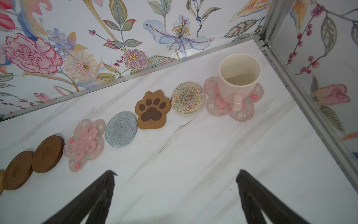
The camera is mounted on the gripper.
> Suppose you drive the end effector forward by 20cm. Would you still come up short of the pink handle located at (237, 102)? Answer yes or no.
no
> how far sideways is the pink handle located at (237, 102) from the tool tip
Just about 12.7cm right.
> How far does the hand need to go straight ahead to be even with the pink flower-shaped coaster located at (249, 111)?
21.5cm.
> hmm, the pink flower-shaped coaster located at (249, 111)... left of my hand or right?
Right, that's it.
